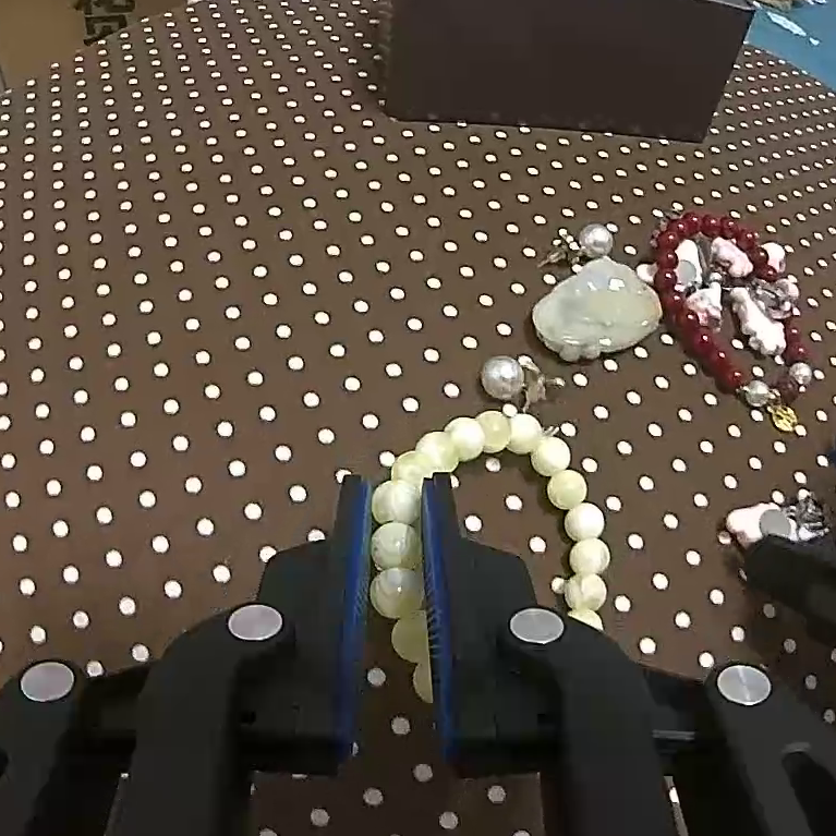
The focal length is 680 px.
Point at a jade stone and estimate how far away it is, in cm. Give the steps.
Position in the image: (595, 305)
Opposite edges: (568, 278), (624, 349)
Size in the image = sqrt((624 - 568)**2 + (349 - 278)**2) = 90 px
True size ~ 2.7 cm
Depth = focal length * true size / size in the image = 680 * 2.7 / 90 = 20.4 cm
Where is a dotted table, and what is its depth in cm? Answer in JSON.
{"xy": [137, 338], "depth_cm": 18.2}
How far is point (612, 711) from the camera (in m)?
0.06
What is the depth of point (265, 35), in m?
0.30
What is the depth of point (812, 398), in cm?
18.9
